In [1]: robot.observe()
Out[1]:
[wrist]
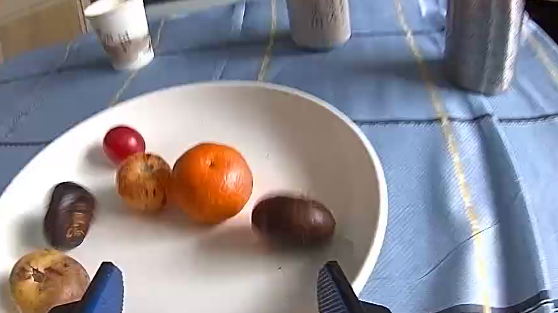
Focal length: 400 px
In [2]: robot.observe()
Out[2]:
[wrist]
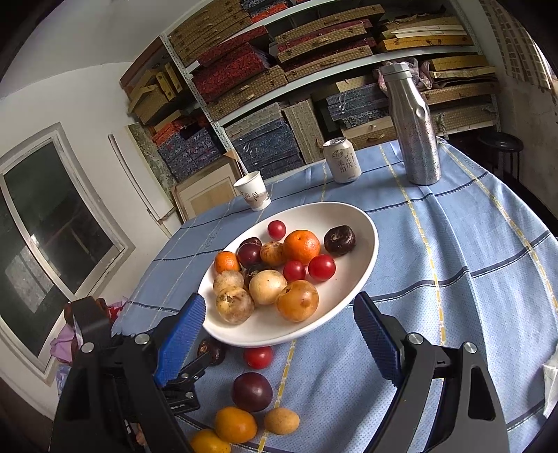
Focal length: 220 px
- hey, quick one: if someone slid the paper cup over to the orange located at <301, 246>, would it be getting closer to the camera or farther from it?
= closer
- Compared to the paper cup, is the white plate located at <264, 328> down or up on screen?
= down
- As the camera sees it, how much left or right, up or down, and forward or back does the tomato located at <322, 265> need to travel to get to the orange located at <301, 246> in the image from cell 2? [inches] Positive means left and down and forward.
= 0.8, -0.8, 1.2
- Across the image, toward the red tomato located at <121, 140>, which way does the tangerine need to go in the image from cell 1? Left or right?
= left
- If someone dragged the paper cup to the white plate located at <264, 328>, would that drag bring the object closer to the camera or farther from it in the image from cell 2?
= closer
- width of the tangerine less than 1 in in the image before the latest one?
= nope
